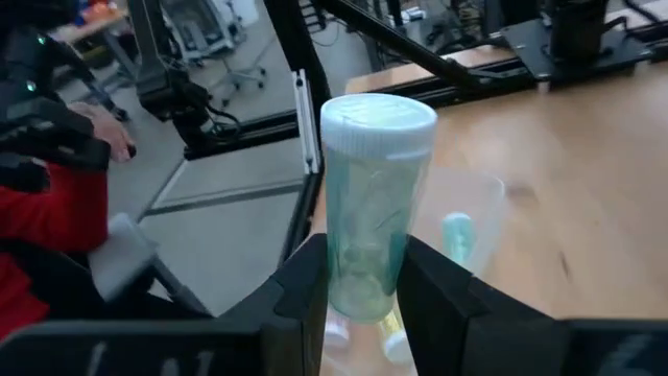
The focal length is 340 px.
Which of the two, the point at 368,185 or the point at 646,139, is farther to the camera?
the point at 646,139

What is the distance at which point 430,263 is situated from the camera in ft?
0.26

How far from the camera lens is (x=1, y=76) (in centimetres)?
32.3

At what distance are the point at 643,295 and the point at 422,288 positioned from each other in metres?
0.25

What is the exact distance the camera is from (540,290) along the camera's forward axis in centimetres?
25.6

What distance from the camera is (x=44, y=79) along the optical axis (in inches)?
13.89

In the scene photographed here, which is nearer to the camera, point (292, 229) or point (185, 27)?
point (292, 229)

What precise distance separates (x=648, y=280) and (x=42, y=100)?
505 mm

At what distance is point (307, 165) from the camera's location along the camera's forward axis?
18.66 inches

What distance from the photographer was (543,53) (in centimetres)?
46.9

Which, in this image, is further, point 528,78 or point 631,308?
point 528,78

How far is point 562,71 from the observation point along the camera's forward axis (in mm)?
428

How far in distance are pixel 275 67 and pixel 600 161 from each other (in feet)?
11.87

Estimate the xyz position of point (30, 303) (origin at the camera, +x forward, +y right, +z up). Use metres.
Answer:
(0.521, -0.473, -0.181)

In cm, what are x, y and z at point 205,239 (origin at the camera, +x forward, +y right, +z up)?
(182.1, -69.6, -28.1)

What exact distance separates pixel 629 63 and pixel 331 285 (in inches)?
20.02

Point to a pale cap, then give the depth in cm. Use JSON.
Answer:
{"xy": [378, 127], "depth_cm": 7.2}

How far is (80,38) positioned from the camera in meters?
3.06
